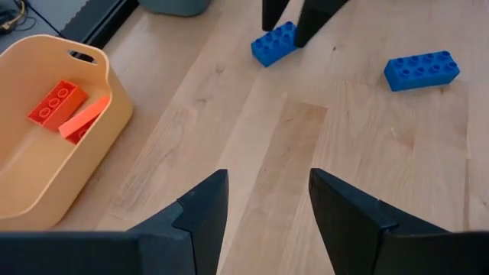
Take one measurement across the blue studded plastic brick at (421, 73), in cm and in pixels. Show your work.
Real size ≈ 3.5 cm
Opposite edges: (419, 55), (424, 86)
Apparent size = sqrt((424 - 419)^2 + (86 - 55)^2) = 31 px
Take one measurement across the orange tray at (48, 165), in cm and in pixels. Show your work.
Real size ≈ 18.9 cm
Opposite edges: (66, 40), (66, 211)
Apparent size = 211 - 40 = 171 px
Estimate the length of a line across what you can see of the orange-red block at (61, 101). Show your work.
Real size ≈ 6.4 cm
Opposite edges: (40, 124), (77, 86)
Apparent size = sqrt((77 - 40)^2 + (124 - 86)^2) = 53 px
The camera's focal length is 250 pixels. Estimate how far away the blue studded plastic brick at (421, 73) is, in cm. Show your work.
Depth = focal length * real size / apparent size = 250 * 3.5 / 31 = 28.2 cm
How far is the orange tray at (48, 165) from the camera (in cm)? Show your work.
Depth = focal length * real size / apparent size = 250 * 18.9 / 171 = 27.6 cm
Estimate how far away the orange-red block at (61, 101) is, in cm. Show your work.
Depth = focal length * real size / apparent size = 250 * 6.4 / 53 = 30.2 cm
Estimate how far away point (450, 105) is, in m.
0.263
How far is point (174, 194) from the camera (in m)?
0.258
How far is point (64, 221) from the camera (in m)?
0.260
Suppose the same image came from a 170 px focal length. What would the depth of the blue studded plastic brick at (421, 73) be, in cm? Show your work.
Depth = focal length * real size / apparent size = 170 * 3.5 / 31 = 19.2 cm
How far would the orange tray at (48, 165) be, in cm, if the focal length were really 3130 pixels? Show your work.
Depth = focal length * real size / apparent size = 3130 * 18.9 / 171 = 345.9 cm
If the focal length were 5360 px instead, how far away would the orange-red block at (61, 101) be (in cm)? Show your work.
Depth = focal length * real size / apparent size = 5360 * 6.4 / 53 = 647.2 cm
